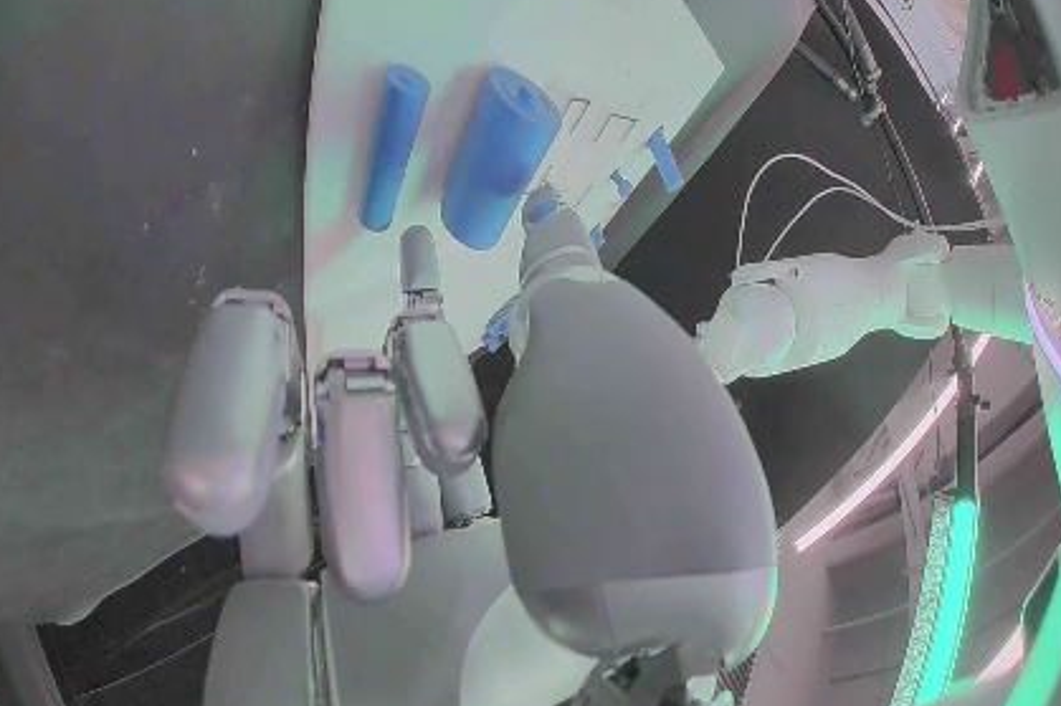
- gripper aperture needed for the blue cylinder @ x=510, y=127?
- Maybe 2.9 cm.
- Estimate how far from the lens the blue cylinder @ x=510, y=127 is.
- Maybe 11.5 cm.
